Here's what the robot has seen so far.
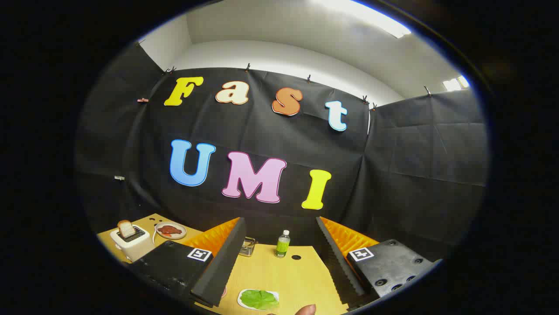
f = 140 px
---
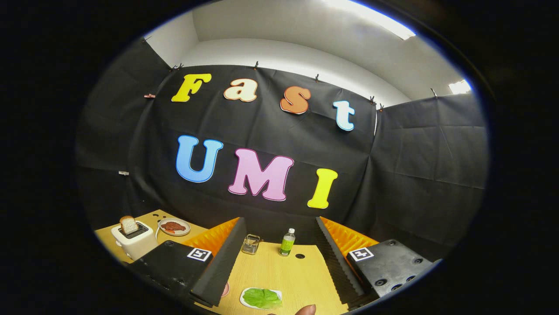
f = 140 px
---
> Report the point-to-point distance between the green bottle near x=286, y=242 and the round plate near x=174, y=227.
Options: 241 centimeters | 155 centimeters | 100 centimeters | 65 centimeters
65 centimeters
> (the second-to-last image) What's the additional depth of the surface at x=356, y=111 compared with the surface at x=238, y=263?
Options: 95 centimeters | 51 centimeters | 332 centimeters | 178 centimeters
51 centimeters
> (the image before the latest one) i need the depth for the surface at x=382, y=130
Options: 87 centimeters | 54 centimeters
87 centimeters
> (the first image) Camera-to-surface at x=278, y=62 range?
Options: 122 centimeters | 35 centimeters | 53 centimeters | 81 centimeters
122 centimeters
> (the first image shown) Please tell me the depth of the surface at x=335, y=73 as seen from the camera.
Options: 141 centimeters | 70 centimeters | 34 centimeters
141 centimeters
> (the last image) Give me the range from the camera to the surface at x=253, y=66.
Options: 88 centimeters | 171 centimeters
88 centimeters
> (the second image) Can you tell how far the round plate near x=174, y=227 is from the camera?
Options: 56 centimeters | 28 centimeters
56 centimeters
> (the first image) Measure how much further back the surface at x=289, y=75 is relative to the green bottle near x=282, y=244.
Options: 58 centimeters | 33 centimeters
33 centimeters
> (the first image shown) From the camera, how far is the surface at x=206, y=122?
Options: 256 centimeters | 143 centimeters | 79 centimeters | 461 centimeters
79 centimeters
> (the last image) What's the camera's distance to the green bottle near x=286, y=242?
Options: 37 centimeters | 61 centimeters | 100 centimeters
61 centimeters
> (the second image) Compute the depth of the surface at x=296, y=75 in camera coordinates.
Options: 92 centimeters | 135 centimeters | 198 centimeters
92 centimeters
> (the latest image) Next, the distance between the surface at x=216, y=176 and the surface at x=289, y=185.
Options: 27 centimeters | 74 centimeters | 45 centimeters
45 centimeters
